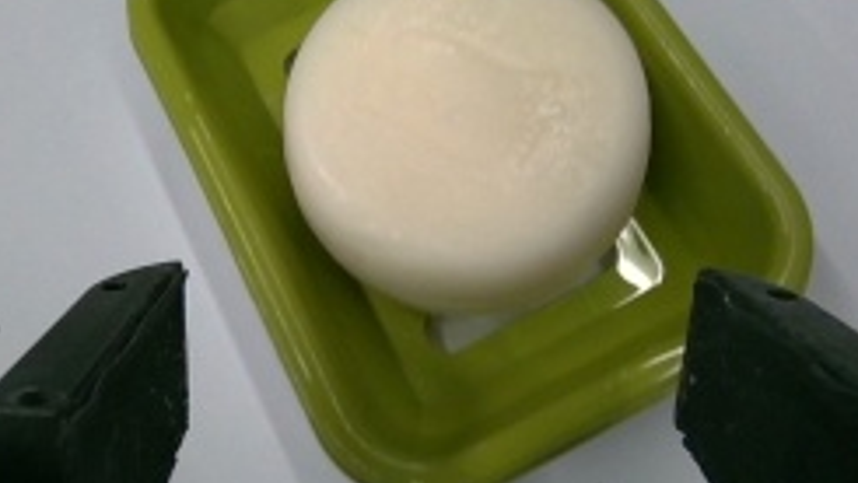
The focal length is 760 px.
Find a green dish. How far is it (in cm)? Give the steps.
Position in the image: (439, 421)
Edges: (234, 256), (677, 30)
Size in pixels = √((677 − 234)² + (256 − 30)²) = 497 px
Actual size ≈ 9.2 cm
Depth = focal length × actual size / size in pixels = 760 × 9.2 / 497 = 14.1 cm
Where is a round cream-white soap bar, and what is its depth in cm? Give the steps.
Position in the image: (467, 99)
Edges: (285, 131), (649, 131)
Size in pixels = 649 − 285 = 364 px
Actual size ≈ 6.2 cm
Depth = focal length × actual size / size in pixels = 760 × 6.2 / 364 = 12.9 cm
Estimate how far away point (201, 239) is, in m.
0.177
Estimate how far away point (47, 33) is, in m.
0.198
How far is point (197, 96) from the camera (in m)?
0.148
